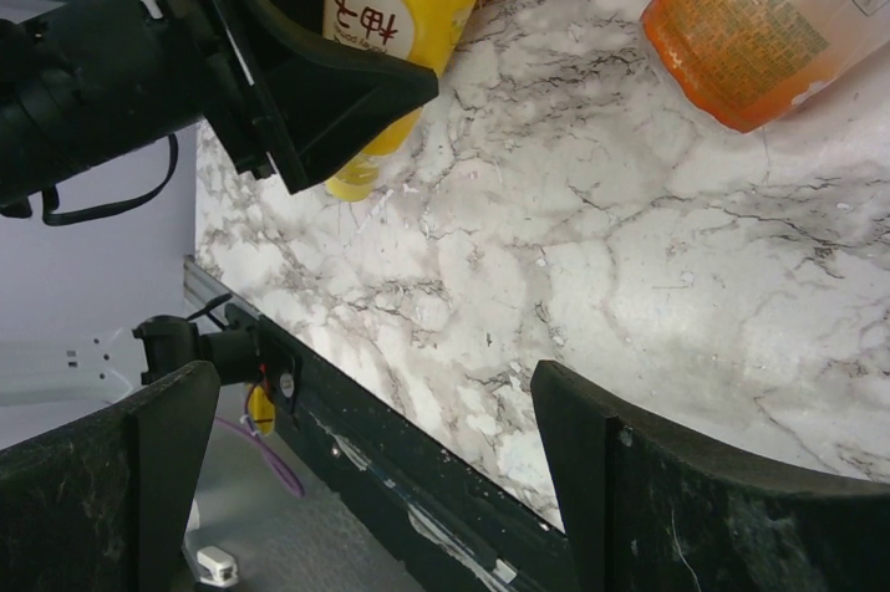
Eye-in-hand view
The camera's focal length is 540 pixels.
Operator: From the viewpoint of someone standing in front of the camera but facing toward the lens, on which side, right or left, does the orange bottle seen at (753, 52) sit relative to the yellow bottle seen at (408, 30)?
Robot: left
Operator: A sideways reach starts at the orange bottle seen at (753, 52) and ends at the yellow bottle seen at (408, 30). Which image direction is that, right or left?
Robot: left
